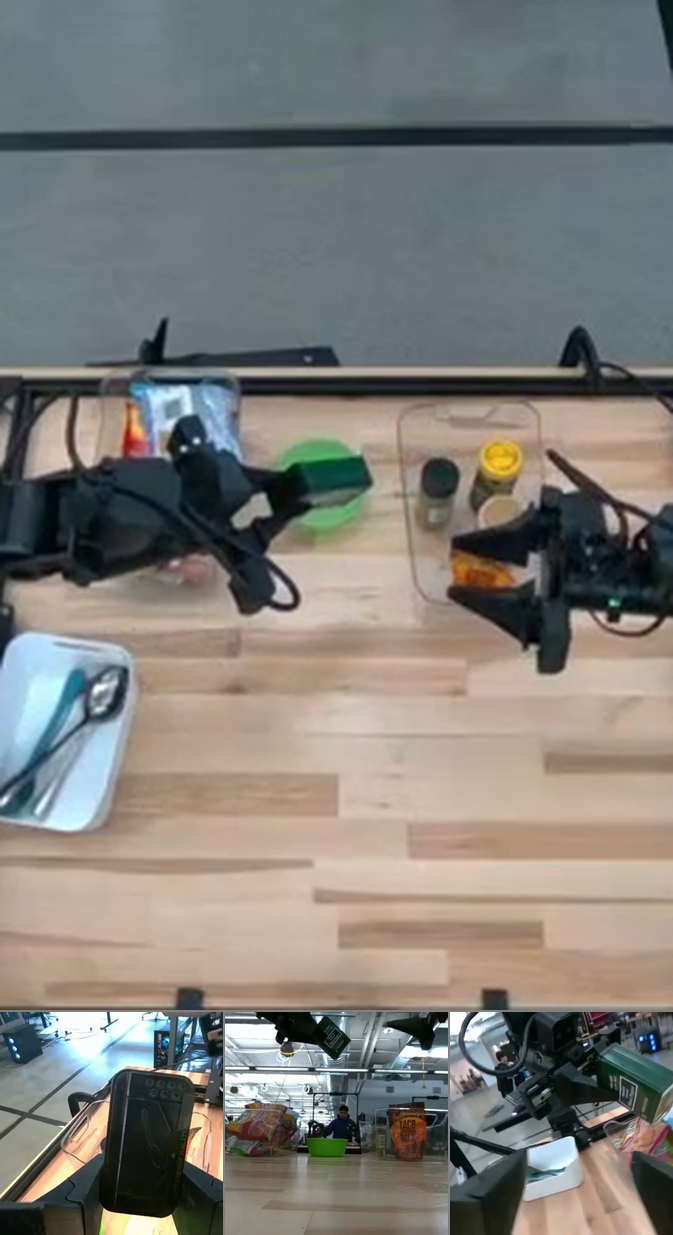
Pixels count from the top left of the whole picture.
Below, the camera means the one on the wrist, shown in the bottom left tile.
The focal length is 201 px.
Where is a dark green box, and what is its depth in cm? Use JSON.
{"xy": [146, 1141], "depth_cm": 7.6}
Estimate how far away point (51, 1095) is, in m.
2.438
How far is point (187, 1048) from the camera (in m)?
2.550
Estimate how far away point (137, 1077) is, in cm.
7.4
